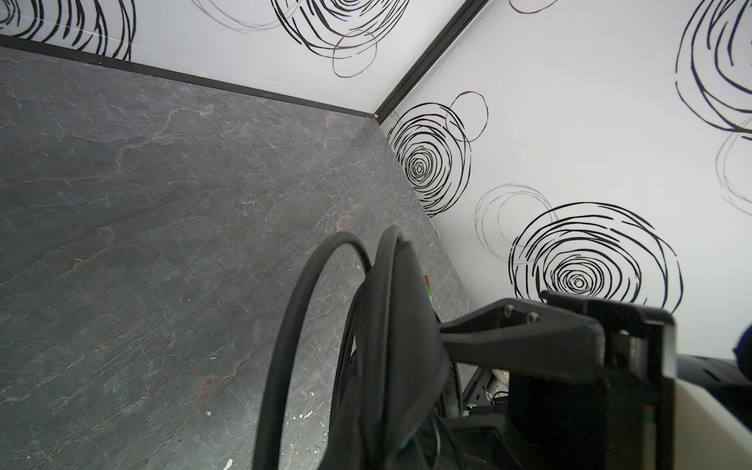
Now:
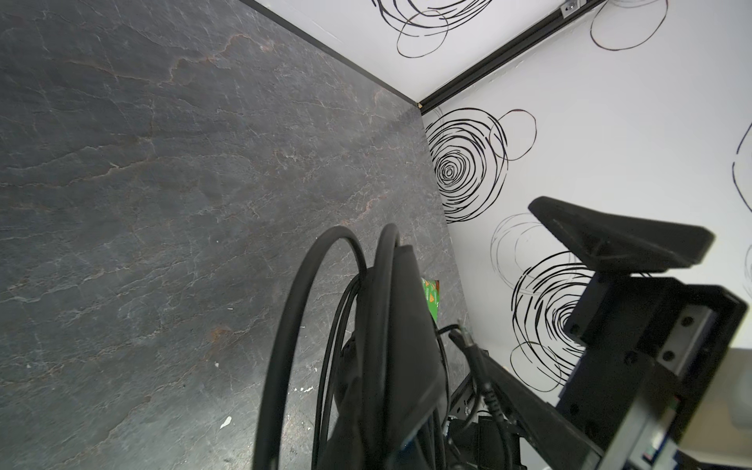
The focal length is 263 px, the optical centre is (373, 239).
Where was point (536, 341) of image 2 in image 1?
hidden
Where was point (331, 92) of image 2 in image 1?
[279, 132]
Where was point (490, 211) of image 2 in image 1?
[466, 194]
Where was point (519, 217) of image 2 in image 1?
[495, 192]
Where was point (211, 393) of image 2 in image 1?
[207, 441]
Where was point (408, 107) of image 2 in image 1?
[363, 121]
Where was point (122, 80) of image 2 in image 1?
[74, 184]
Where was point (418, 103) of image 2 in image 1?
[374, 114]
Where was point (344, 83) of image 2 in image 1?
[290, 119]
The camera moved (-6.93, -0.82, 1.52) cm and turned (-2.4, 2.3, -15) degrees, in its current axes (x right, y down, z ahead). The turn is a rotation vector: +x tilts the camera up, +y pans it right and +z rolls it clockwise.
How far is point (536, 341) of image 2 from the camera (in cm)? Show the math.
Match in image 1: hidden, so can't triangulate
Depth ~ 69.2 cm
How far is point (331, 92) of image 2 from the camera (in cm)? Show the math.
Match in image 1: (279, 132)
Lens distortion: small, but non-square pixels can throw off triangulation
Depth ~ 50.1 cm
